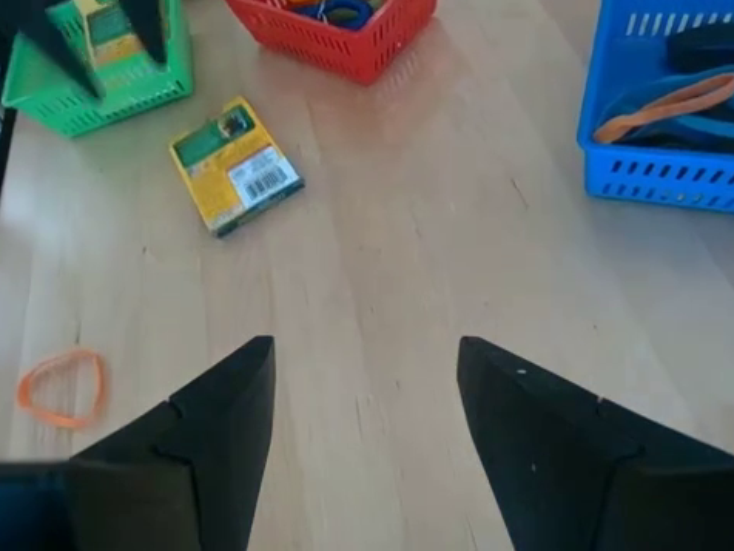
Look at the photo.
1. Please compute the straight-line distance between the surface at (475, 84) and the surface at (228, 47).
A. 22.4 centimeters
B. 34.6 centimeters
A.
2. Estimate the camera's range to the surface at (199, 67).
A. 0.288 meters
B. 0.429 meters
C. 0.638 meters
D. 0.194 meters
B.
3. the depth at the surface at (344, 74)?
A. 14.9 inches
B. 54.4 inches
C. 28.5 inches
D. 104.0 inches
A.
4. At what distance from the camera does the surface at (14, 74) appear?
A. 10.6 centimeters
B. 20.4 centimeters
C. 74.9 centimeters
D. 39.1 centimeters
D.
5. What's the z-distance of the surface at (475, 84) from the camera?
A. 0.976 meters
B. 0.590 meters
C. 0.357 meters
C.
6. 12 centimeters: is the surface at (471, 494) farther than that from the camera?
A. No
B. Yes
B.
